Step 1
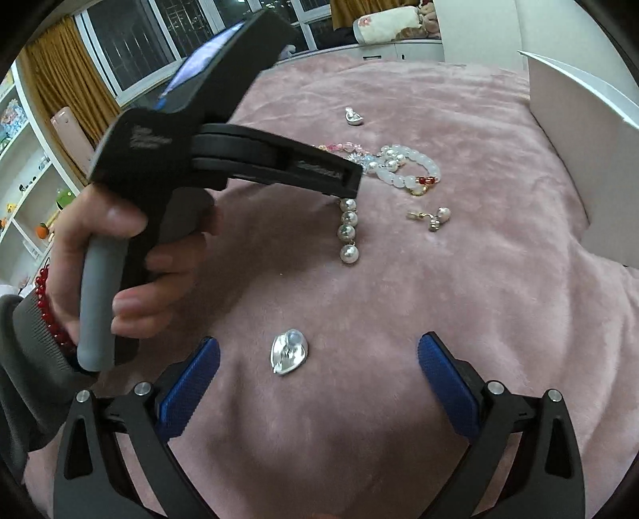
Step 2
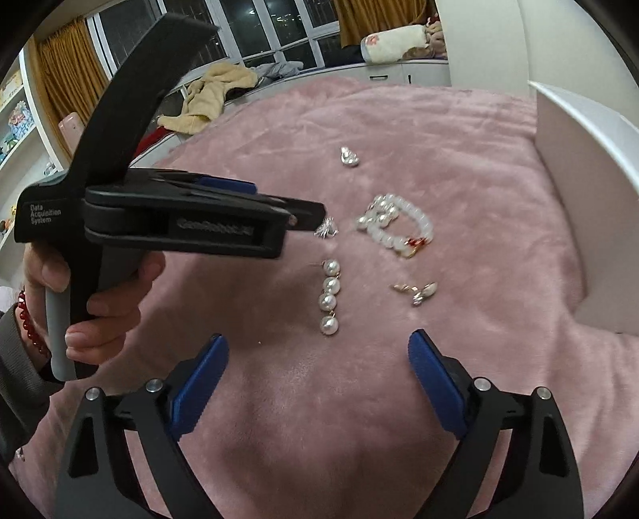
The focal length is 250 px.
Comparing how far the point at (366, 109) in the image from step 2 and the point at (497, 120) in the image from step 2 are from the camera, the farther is the point at (366, 109) in the image from step 2.
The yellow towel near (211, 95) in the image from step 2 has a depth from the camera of 139.4 centimeters.
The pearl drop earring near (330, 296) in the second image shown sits 15.9 centimeters from the camera.
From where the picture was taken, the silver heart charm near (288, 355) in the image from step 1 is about 13.6 centimeters away.
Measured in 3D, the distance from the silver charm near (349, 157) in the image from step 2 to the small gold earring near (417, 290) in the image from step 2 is 18.9 centimeters.
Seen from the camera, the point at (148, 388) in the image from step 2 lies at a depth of 6.2 centimeters.
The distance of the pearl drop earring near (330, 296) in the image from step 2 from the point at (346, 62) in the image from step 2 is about 191.9 centimeters.
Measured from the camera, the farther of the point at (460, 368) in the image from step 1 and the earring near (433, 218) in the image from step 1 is the earring near (433, 218) in the image from step 1.
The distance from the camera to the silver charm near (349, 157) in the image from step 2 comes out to 26.9 centimeters.
